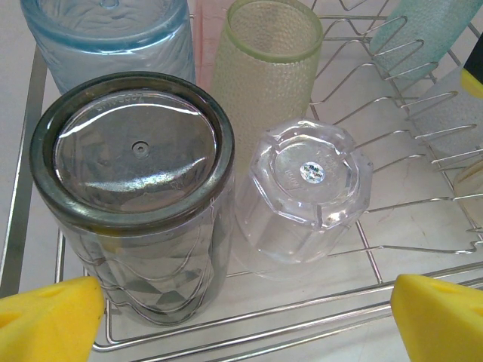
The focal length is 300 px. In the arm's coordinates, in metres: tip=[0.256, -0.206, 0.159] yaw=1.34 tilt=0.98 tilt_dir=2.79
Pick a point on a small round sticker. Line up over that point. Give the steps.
Small round sticker: pixel (312, 172)
Where the gripper would land: (214, 325)
Error right in the image ≈ 0.040 m
Error up in the image ≈ 0.065 m
Image right, in the arm's axes = (cos(yaw), sin(yaw)) = (cos(1.34), sin(1.34)) = (0.229, 0.973)
Image up, in the arm's axes = (-sin(yaw), cos(yaw)) = (-0.973, 0.229)
Move = error right · image right + error up · image up = 0.040 · (0.229, 0.973) + 0.065 · (-0.973, 0.229) = (-0.054, 0.054) m
Goal = tip + move = (0.256, -0.206) + (-0.054, 0.054) = (0.202, -0.152) m
Distance to move = √((-0.054)² + 0.054²) = 0.076 m
Lined up already (within 0.02 m)? 0.076 ≥ 0.02, so no
